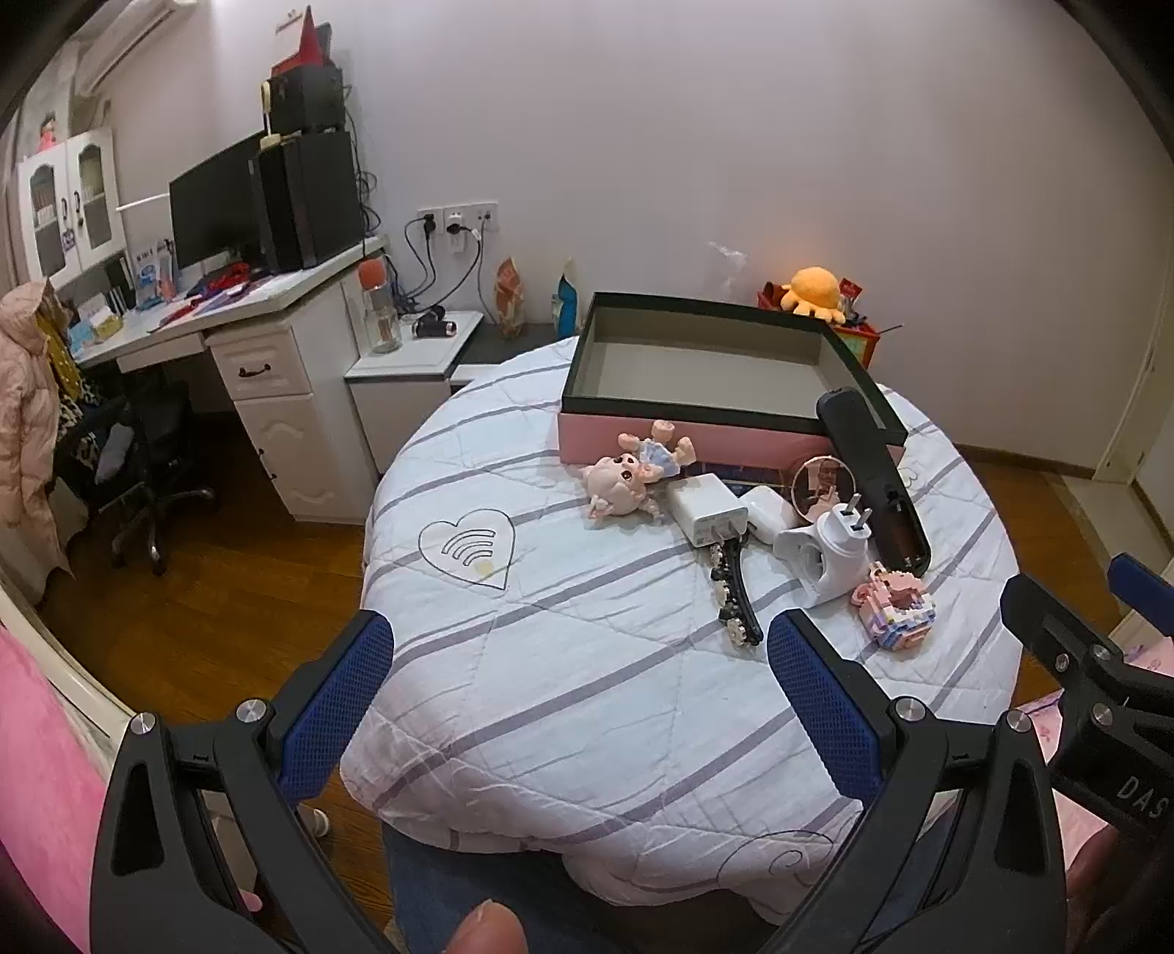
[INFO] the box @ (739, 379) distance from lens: 17.7in
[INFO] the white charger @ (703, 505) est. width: 1.8in
